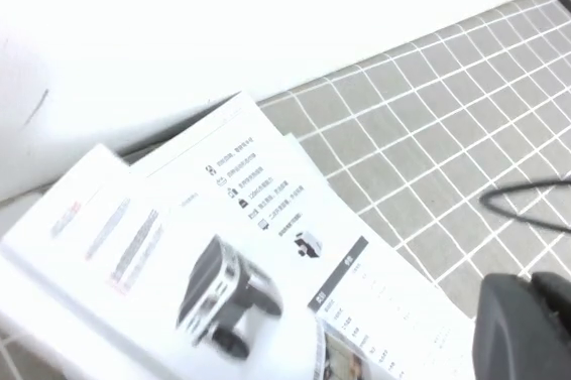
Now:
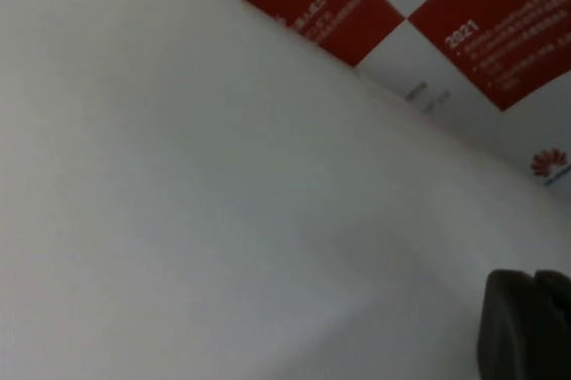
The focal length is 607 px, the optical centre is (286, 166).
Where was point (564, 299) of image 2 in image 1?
on the gripper
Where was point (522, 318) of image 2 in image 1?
on the gripper
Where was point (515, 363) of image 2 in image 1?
on the gripper
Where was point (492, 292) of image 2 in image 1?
on the gripper
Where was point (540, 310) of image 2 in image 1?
on the gripper
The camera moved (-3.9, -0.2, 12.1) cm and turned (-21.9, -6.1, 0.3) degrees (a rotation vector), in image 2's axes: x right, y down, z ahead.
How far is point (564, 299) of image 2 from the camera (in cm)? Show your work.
Same point in image 1: it moves with the camera, so can't triangulate
Depth by eye ≈ 9.7 cm
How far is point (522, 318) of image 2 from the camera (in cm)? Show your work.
Same point in image 1: it moves with the camera, so can't triangulate
Depth by eye ≈ 9.1 cm
